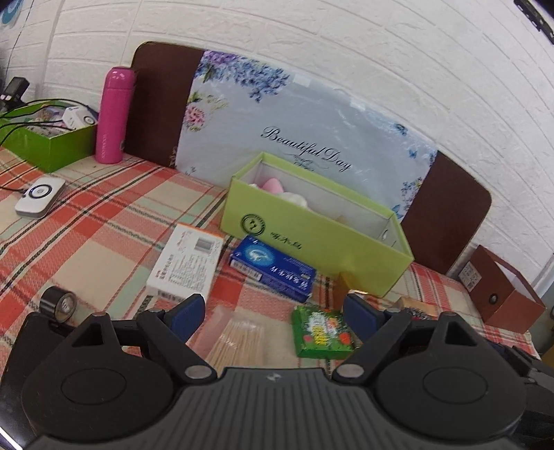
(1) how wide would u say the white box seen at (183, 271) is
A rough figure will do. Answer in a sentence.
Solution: For the white box seen at (183, 271), the width is 7 cm.
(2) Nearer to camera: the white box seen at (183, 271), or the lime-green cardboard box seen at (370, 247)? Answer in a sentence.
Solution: In this photo, of the white box seen at (183, 271) and the lime-green cardboard box seen at (370, 247), the one closer to the camera is the white box.
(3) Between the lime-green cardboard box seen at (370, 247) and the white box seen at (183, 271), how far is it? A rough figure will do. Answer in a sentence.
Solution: Measured point to point, the white box seen at (183, 271) and the lime-green cardboard box seen at (370, 247) are 24 cm apart.
